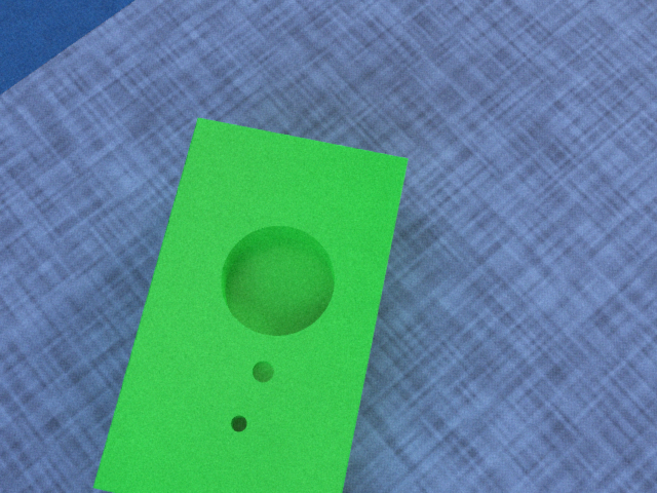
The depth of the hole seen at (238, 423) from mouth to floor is 0.7 centimetres.
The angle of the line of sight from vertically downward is 17°.
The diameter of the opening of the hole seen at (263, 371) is 0.8 centimetres.
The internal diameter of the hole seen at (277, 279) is 4.3 centimetres.
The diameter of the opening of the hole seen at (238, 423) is 0.6 centimetres.
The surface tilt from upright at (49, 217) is 90°.
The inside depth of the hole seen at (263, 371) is 0.4 centimetres.
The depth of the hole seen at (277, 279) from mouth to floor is 1.5 centimetres.
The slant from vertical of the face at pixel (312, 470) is 90°.
